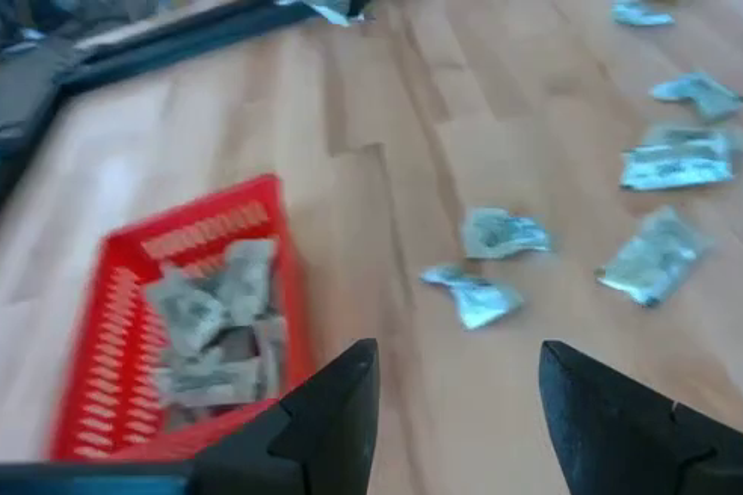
> Which direction, right or left, gets the packet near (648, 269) over to the red basket near (112, 415)?
A) right B) left
B
> Which way does the red basket near (112, 415) have to go in the picture to reach the packet? Up or down?
A) down B) up
B
> Given a 6 centimetres finger opening, is the packet narrow enough?
A) Yes B) No
A
